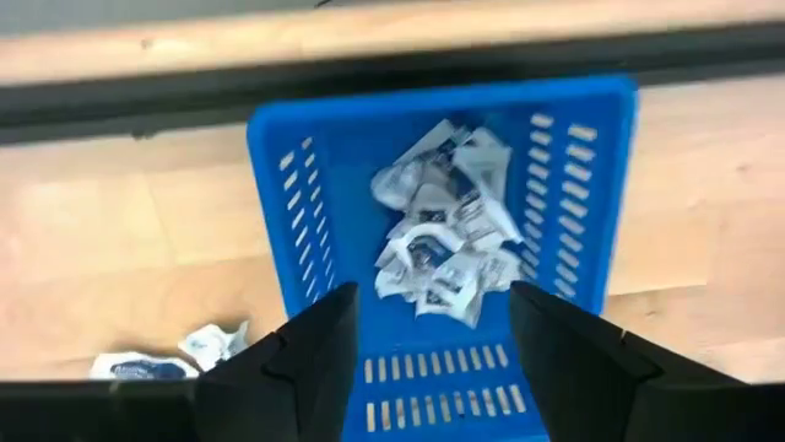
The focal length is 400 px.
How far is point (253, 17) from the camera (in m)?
0.15
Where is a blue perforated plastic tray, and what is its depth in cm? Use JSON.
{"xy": [439, 382], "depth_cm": 19.8}
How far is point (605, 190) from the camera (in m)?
0.13
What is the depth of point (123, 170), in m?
0.17
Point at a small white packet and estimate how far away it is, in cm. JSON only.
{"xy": [135, 366], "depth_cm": 20.4}
